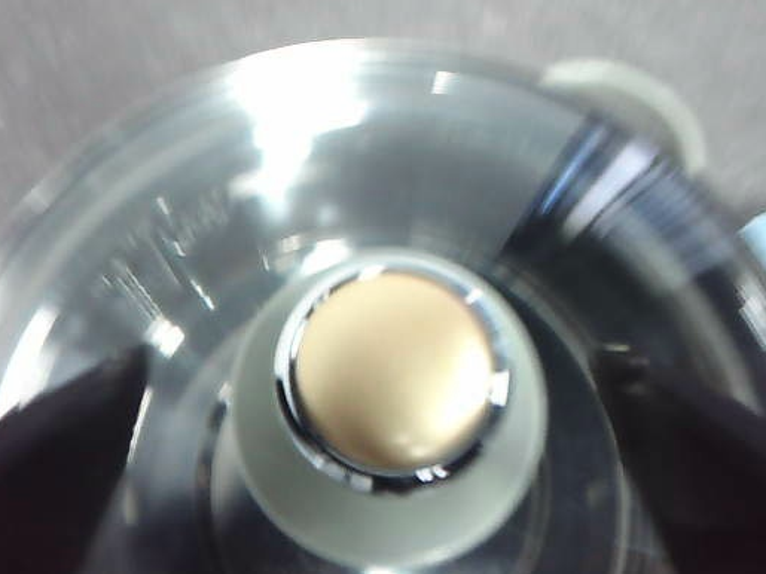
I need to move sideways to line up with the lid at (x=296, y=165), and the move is 1 inch to the left.
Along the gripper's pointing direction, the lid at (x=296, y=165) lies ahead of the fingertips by 4 inches.
